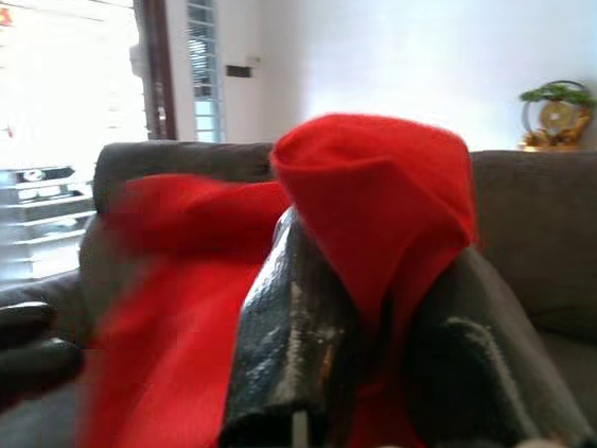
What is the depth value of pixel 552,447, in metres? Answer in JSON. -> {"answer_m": 0.063}
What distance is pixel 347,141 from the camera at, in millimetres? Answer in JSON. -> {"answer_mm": 66}
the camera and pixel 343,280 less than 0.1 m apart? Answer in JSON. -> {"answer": true}
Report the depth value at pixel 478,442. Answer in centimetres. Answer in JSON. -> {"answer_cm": 6.9}
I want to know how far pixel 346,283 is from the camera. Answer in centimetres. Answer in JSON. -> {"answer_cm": 6.1}
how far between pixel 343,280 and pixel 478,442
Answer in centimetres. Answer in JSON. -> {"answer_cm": 3.7}
